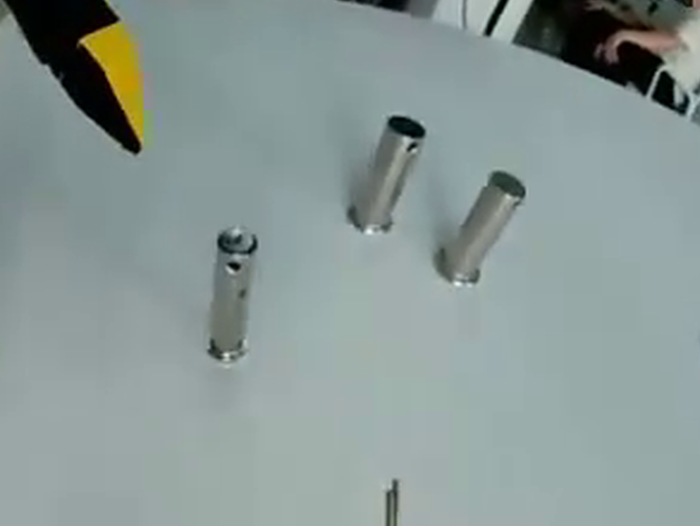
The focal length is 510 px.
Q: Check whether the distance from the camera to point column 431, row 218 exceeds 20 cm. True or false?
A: True.
